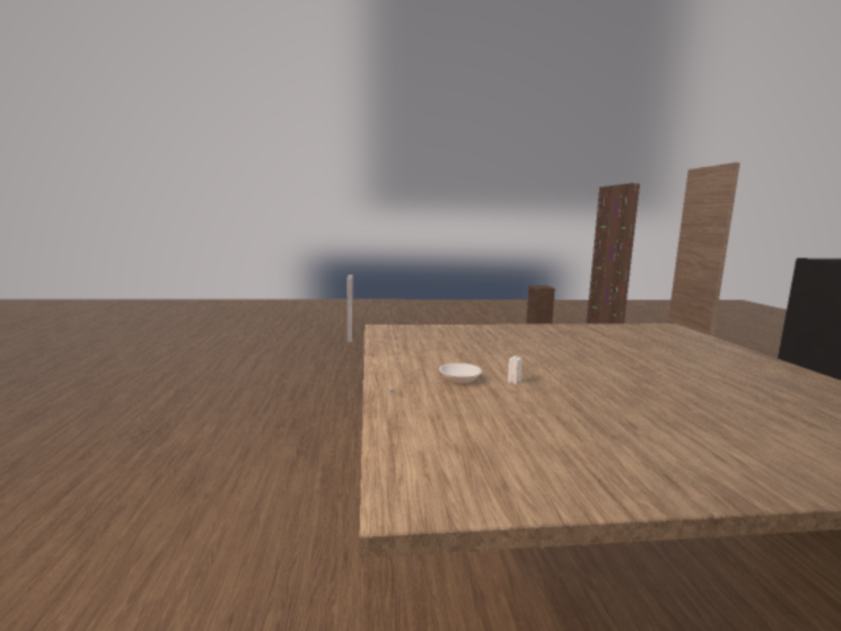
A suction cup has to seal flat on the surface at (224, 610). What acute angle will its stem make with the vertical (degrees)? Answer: 0 degrees
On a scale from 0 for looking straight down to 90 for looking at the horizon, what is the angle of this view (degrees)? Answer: 78 degrees
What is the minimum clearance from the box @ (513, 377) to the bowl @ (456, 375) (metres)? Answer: 0.06 m
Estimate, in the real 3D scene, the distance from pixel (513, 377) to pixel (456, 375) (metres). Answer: 0.12 m
